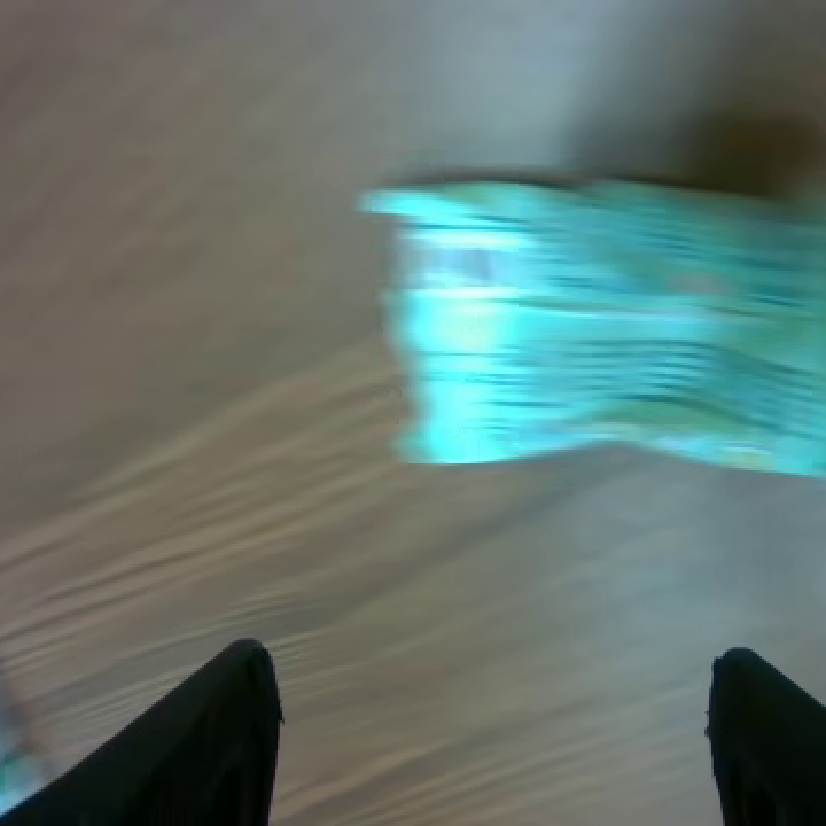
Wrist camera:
wrist camera: gripper needs up or down to point at the teal packet near (618, 310)? Return JSON.
Answer: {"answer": "up"}
Tell me how much farther the gripper must advance to line up with the teal packet near (618, 310). I need it in metres. Return JSON.
Answer: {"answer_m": 0.108}
The teal packet near (618, 310) left of the gripper? Return JSON.
Answer: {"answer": false}
